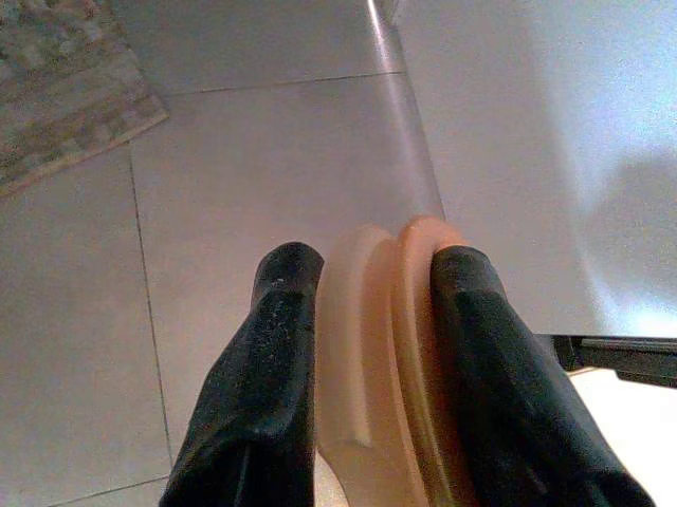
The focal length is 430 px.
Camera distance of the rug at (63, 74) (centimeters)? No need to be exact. Looks like 67 cm.
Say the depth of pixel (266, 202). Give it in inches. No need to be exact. 27 in, roughly.
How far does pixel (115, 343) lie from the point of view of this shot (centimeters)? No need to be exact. Around 64 cm.
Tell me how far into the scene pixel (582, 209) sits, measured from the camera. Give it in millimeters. Close to 436 mm.
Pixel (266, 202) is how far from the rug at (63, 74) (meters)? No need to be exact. Roughly 0.37 m.
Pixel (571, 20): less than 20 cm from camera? No.
